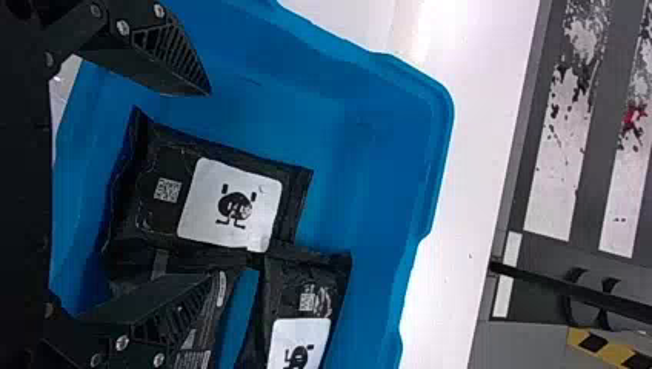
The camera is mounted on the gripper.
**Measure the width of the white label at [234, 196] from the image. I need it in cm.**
6.4 centimetres, roughly.

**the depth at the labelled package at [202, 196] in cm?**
The labelled package at [202, 196] sits about 23.5 centimetres away.

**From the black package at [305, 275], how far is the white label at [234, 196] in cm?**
Close to 8.4 centimetres.

